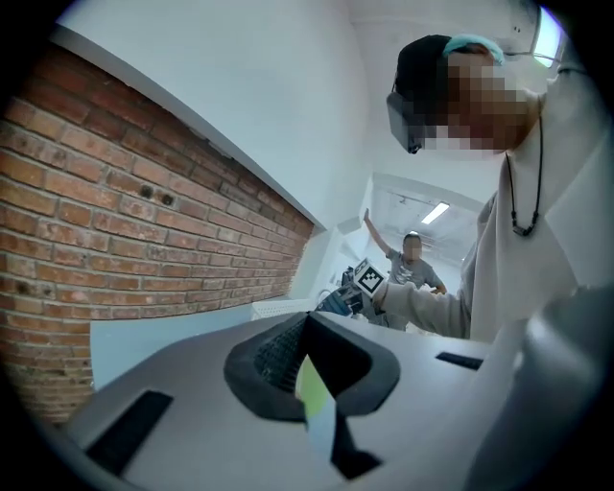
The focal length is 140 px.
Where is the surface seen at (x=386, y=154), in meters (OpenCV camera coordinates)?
(0.823, -0.907, 1.254)

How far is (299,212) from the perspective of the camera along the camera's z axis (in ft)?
3.42

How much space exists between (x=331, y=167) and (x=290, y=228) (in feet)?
1.70

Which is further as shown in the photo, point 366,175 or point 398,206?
point 398,206

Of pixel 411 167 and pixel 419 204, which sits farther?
pixel 419 204

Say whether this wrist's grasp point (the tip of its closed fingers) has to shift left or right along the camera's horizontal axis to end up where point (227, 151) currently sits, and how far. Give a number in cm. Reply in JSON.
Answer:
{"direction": "left", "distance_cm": 27.2}

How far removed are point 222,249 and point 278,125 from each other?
0.56 meters

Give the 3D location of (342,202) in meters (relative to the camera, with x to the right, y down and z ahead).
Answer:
(0.318, -0.356, 1.248)

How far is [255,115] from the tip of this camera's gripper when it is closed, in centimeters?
55.1

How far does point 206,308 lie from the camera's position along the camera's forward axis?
1.901 feet

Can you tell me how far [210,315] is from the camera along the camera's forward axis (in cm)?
56.7

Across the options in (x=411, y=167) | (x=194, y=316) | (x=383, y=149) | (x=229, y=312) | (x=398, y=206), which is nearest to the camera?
(x=194, y=316)

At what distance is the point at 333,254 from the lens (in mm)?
1446

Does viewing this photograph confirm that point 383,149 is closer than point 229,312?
No

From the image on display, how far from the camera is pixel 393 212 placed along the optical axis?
12.819 ft

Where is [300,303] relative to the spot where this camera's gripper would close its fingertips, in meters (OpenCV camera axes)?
(-0.035, 0.242, 0.561)

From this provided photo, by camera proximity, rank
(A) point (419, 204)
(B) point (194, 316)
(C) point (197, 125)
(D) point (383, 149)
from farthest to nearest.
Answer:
(A) point (419, 204) → (D) point (383, 149) → (B) point (194, 316) → (C) point (197, 125)

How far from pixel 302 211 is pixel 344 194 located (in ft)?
1.84

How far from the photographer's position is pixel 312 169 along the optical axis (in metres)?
0.74

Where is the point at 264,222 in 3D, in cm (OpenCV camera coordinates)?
(-22.9, -10.7, 76.9)

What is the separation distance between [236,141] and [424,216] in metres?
4.56

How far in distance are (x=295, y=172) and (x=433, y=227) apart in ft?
16.32

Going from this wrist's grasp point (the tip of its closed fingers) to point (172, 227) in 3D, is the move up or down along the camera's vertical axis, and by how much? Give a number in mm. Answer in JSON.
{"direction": "up", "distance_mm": 103}

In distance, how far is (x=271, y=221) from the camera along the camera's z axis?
817 mm

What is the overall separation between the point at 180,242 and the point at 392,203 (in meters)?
4.24

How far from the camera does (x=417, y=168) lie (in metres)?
1.11

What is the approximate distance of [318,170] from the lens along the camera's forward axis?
31.47 inches
